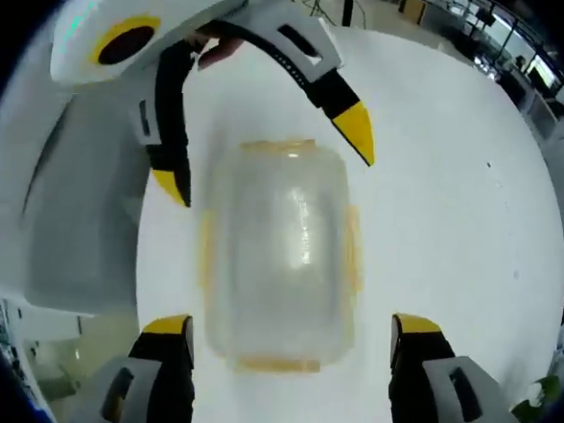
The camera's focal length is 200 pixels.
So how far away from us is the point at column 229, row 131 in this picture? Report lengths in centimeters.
Around 26.4 centimeters.

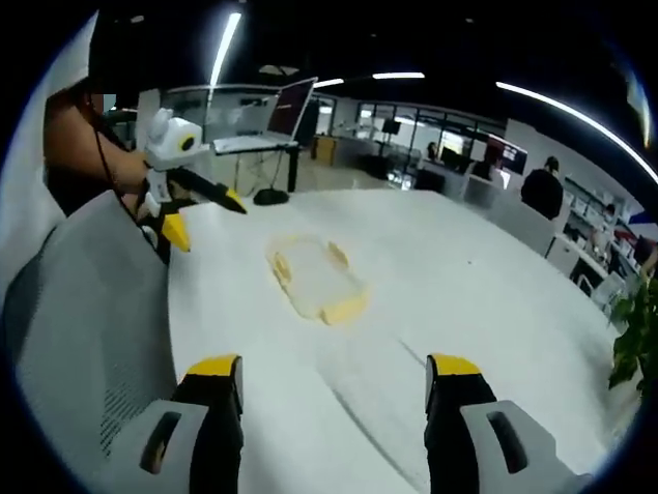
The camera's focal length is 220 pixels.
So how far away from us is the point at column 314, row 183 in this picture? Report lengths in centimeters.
Around 328.6 centimeters.

